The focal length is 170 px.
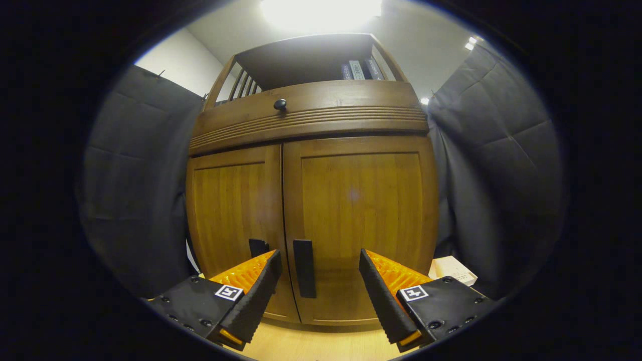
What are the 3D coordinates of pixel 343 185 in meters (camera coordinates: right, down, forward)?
(0.035, 0.003, 0.264)

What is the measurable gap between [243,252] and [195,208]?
17.8cm

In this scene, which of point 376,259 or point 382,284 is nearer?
point 382,284

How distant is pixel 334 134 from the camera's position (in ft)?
0.90

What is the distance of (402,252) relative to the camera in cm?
24.3

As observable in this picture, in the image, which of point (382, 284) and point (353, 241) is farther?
point (353, 241)

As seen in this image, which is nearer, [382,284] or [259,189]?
[382,284]

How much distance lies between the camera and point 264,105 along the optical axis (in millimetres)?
301

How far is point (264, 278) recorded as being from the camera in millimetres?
96

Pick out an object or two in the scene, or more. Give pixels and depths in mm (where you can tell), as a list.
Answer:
- black knob [280,104]: 274 mm
- flat white box [451,268]

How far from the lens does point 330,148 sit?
10.64 inches

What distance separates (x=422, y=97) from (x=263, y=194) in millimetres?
1711

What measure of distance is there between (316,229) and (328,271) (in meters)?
0.10

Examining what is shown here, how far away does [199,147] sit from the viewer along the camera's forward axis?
309 millimetres

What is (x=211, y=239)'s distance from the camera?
11.76 inches

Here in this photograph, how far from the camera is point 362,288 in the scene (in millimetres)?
250

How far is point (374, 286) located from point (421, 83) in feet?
5.95

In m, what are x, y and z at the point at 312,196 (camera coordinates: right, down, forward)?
(-0.016, 0.024, 0.271)
